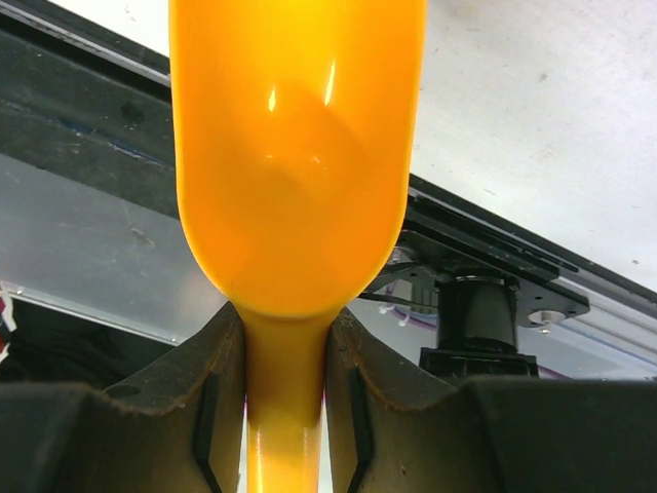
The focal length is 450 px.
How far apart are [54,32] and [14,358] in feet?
3.247

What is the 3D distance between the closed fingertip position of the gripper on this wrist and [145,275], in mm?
404

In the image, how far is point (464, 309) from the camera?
1.140ft

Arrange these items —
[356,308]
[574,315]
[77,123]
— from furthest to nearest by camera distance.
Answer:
[356,308]
[574,315]
[77,123]

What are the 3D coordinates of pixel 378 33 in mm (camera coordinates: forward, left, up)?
(100, -11, 48)

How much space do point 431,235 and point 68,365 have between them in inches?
38.73

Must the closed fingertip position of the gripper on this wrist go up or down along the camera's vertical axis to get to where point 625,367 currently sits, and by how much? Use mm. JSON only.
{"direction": "down", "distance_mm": 117}

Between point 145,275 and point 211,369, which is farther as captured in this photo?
point 145,275

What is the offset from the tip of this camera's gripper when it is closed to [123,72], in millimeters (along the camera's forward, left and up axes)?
(102, 105, 120)

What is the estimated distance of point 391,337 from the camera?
0.532 metres

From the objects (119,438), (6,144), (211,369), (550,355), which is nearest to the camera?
(119,438)

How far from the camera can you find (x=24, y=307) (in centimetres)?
86.9

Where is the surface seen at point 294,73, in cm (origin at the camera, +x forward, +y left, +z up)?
(10.3, 0.8, 4.0)

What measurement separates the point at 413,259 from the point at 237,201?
0.942 feet

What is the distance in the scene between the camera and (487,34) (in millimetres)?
203

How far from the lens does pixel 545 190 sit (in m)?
0.286

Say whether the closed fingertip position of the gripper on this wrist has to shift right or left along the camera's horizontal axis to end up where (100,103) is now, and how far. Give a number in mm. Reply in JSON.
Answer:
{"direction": "left", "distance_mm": 131}

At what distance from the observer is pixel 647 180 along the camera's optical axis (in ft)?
0.874

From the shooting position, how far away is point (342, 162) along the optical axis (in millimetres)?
109

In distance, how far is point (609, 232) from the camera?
0.314 m

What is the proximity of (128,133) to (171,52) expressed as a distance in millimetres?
215

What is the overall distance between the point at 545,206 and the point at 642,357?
11.94 inches

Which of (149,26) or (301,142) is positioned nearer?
(301,142)

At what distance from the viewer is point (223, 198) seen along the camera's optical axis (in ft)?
0.370

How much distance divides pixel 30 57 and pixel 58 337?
3.041 ft

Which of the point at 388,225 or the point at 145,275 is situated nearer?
the point at 388,225

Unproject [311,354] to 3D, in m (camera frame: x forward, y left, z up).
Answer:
(0.121, 0.005, -0.029)
